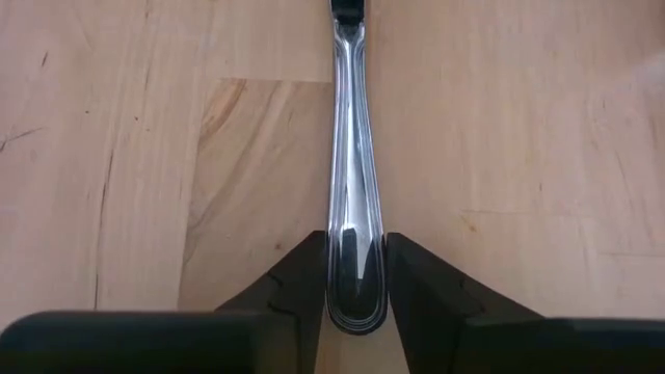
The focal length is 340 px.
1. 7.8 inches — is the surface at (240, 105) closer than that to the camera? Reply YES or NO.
YES
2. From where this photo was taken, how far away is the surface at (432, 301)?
2.7 inches
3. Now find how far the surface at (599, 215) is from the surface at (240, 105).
4.8 inches
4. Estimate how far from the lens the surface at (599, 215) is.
4.3 inches
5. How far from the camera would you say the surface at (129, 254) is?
4.0 inches
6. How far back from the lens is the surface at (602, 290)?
4.2 inches
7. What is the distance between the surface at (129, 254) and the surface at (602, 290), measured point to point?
5.8 inches
